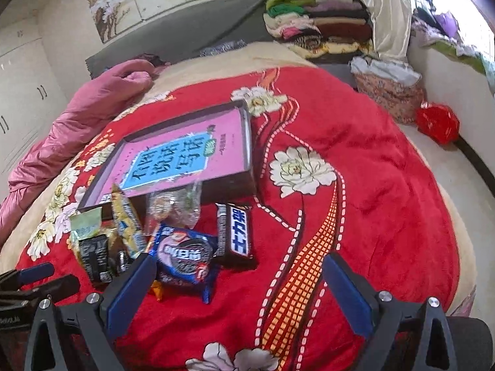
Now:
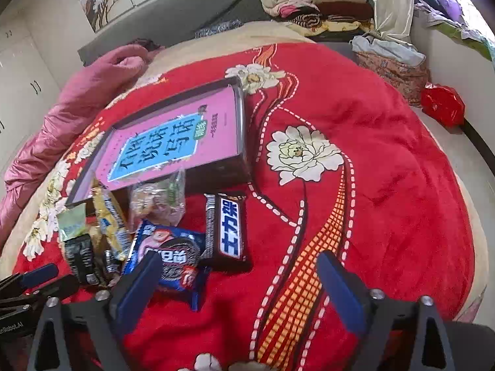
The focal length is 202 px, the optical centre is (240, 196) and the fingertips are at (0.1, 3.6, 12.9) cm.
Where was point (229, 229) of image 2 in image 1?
[238, 232]
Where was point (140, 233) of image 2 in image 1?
[159, 234]
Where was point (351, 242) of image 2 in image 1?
[342, 244]
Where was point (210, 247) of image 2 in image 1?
[223, 246]
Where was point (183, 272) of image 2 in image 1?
[197, 268]
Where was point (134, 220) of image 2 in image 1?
[151, 224]
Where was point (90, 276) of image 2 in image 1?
[104, 273]
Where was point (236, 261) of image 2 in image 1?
[244, 259]
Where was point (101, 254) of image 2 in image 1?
[114, 255]
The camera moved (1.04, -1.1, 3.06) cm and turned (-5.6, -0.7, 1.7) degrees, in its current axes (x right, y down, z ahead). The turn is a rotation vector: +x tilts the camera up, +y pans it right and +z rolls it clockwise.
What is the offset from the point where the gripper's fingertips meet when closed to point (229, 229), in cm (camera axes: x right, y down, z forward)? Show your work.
Same point in image 1: (238, 232)
Lens distortion: small
With the camera's turn undone = (238, 232) rotated by (5.6, 0.7, -1.7) degrees = (241, 212)
Shift in y = 212 − 229 = -17 px
Pixels from centre = 212 − 196 = 16 px
Depth = (focal length × move down − pixels from centre × move ahead) ÷ shift = (202 × (-1.1) − 16 × 3.06) ÷ (-17) = (-222.2 − 48.96) ÷ (-17) = -271.16 ÷ (-17) = 16.0 cm
Right of the camera = (x − centre x) × depth ÷ focal length = (229 − 240) × 16.0 ÷ 202 = -0.9 cm
Down from the camera = (y − centre y) × depth ÷ focal length = (229 − 196) × 16.0 ÷ 202 = 2.6 cm
From the fingertips = (right, down, depth) − fingertips = (-0.9, 2.6, 16.0) − (0.1, 3.6, 12.9) = (-1.0, -1.0, 3.1) cm
Between the fingers? no
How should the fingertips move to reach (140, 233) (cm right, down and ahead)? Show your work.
Same point in image 1: (159, 234)
Lens distortion: too large to triangulate
Depth by eye ≈ 15.8 cm
Right of the camera ≈ -8.7 cm
Down from the camera ≈ 3.3 cm
From the fingertips = (right, down, depth) − fingertips = (-8.7, 3.3, 15.8) − (0.1, 3.6, 12.9) = (-8.8, -0.3, 2.9) cm
Between the fingers? no
